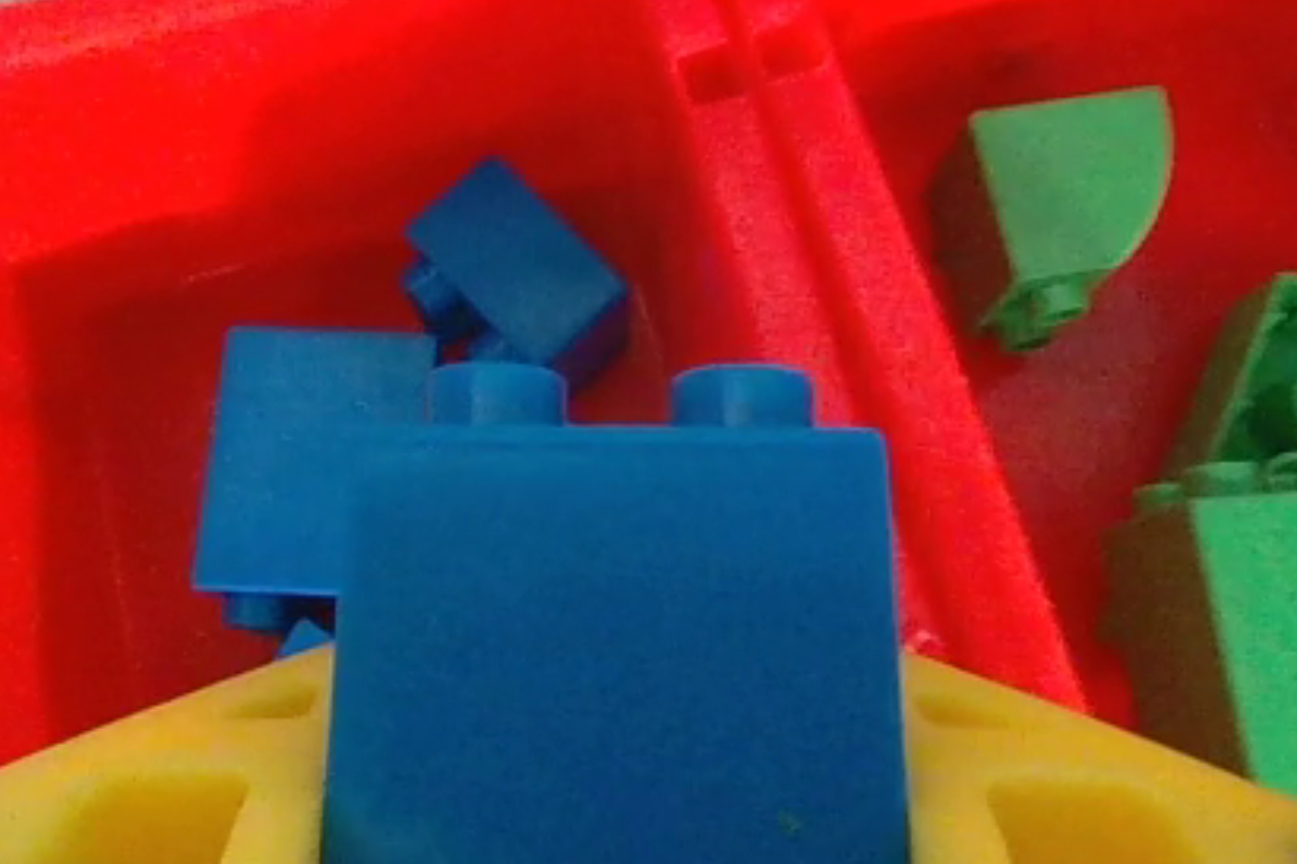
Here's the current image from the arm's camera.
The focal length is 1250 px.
Input: If a laser pointer held at the green lego near 1051,188 put its dot on the blue brick near 615,786, in which direction across the image was it shining, left or right?
Output: left
Input: Cropping away the half of the image with the green lego near 1051,188, which half would be kept, left or right?
Output: left
Input: If the robot collected items in top-down order as shown in the photo, which of the blue brick near 615,786 or the green lego near 1051,188 would be collected later?
Output: the blue brick
